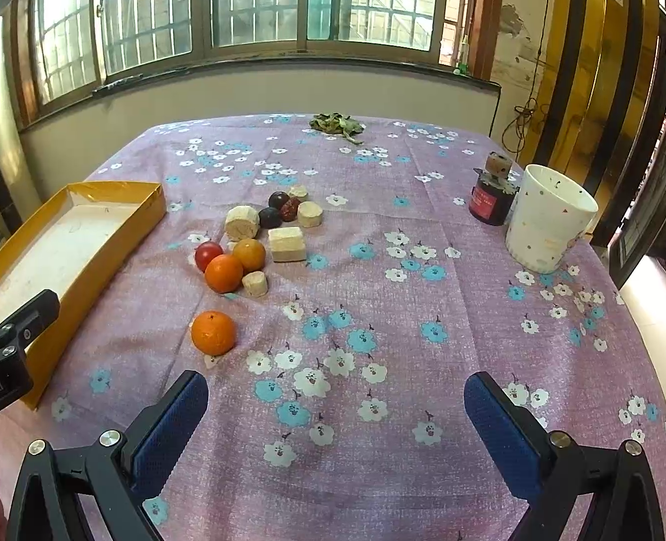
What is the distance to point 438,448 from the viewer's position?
0.17 meters

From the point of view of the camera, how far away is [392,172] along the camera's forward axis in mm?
460

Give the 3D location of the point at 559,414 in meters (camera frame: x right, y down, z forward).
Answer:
(0.186, 0.115, 0.179)

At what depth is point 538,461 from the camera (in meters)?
0.05

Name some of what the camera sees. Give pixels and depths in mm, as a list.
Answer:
- lone orange (213, 333): 211 mm

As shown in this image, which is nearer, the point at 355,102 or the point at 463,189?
the point at 463,189

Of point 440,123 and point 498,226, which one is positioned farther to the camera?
point 440,123

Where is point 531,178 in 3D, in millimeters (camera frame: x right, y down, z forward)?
(211, -101, 266)

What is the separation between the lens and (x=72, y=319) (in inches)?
8.40

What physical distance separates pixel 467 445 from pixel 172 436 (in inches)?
7.46

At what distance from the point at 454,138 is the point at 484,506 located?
693 mm

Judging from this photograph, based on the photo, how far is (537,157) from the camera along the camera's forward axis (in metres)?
1.18

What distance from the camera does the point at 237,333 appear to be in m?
0.23

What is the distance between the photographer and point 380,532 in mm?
131

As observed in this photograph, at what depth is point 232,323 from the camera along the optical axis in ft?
0.73

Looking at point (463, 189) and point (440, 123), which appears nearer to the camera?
point (463, 189)

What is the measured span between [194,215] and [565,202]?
0.42 metres

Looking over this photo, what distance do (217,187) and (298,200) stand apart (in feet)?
0.47
